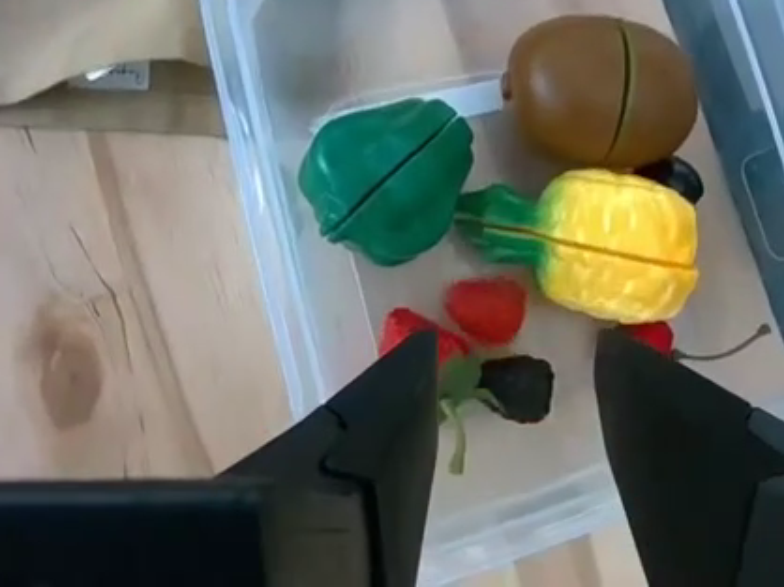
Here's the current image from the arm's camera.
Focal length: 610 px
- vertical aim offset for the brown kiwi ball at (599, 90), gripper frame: 3.8 cm up
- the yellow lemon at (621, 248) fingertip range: 8.6 cm
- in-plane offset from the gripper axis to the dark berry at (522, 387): 0.6 cm to the right, then 5.4 cm down
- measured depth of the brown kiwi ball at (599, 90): 19.3 cm
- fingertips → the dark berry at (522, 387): 9.4 cm
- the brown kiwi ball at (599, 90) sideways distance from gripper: 3.0 cm to the right
